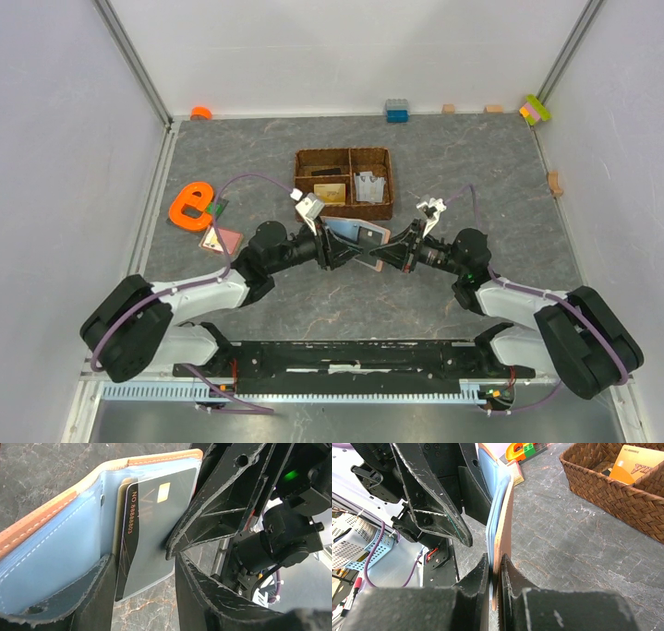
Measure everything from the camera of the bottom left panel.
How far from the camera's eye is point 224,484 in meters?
0.172

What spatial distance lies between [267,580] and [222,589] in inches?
18.14

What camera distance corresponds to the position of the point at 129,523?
5.32 inches

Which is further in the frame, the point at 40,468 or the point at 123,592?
the point at 40,468

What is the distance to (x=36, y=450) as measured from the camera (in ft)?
1.074

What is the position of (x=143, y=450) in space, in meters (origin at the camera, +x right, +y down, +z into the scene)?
(-0.043, -0.159, 0.472)

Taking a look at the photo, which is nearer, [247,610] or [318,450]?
[247,610]

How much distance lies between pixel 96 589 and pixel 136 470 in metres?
0.061

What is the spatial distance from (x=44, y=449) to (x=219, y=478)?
27.0 centimetres

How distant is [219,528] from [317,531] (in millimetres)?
238

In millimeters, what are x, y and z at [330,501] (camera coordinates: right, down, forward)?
(178, -39, 291)

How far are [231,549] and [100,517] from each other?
39.1cm

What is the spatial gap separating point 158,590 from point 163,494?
229 millimetres

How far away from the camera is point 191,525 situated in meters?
0.176

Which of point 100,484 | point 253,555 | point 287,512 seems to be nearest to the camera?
point 100,484

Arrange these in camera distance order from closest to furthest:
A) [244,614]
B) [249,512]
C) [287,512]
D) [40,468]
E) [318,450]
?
[244,614]
[249,512]
[318,450]
[40,468]
[287,512]

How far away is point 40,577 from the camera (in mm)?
98

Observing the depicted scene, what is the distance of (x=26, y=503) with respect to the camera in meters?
0.289

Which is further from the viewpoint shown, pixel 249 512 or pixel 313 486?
pixel 313 486

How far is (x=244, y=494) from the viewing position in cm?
20.2

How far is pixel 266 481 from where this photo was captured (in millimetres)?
204

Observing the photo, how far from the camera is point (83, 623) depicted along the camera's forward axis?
0.228 feet

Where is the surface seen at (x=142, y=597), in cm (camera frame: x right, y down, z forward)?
(-3.1, 7.7, 33.2)
